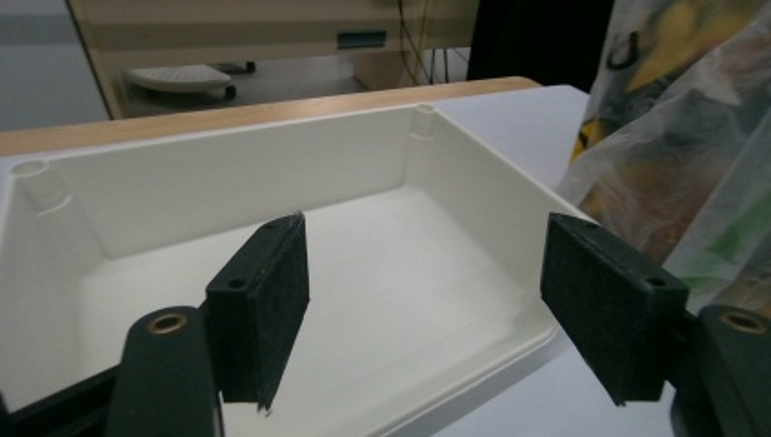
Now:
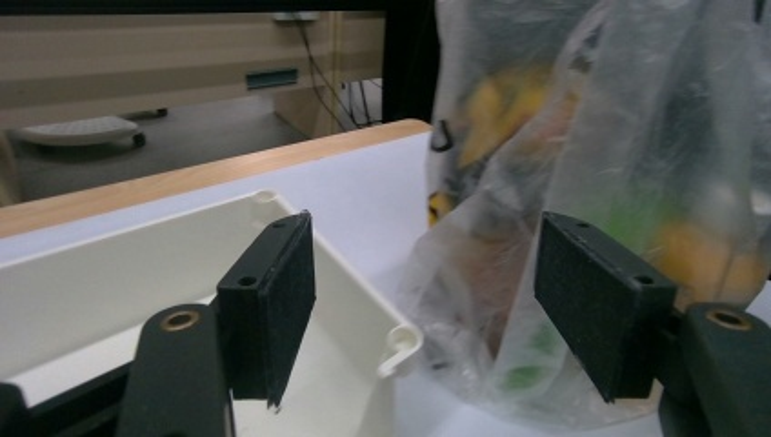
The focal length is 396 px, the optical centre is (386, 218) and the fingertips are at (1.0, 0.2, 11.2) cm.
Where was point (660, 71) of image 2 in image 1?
out of view
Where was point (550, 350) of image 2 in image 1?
[729, 256]
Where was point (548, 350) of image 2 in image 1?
[727, 256]
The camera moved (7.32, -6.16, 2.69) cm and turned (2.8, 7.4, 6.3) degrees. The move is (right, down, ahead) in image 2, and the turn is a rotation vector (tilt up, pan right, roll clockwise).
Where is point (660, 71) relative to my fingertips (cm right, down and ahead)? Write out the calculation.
In image 1: out of view, so can't triangulate
Depth ≈ 16.3 cm
Right of the camera = (x - centre x) · depth / focal length = (660 - 386) · 16.3 / 396 = 11.3 cm
Down from the camera = (y - centre y) · depth / focal length = (71 - 218) · 16.3 / 396 = -6.1 cm
Offset = (right, down, depth) - fingertips = (11.3, -6.1, 16.3) - (1.0, 0.2, 11.2) = (10.3, -6.3, 5.1) cm
Between the fingers? no
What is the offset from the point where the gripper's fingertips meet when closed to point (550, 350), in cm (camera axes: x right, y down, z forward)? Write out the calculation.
In image 1: (729, 256)
Lens distortion: small
Corrected for the turn = (729, 256) rotated by (-2.8, -7.4, -6.3) degrees = (652, 239)
Disparity in y = 239 - 350 = -111 px
Pixels from centre = 239 - 218 = 21 px
Depth = (focal length · move down - pixels from centre · move ahead) / disparity = (396 · (-6.16) - 21 · 2.69) / (-111) = (-2439.36 - 56.49) / (-111) = -2495.85 / (-111) = 22.5 cm
Right of the camera = (x - centre x) · depth / focal length = (550 - 386) · 22.5 / 396 = 9.3 cm
Down from the camera = (y - centre y) · depth / focal length = (350 - 218) · 22.5 / 396 = 7.5 cm
Offset = (right, down, depth) - fingertips = (9.3, 7.5, 22.5) - (1.0, 0.2, 11.2) = (8.3, 7.3, 11.3) cm
Between the fingers? no
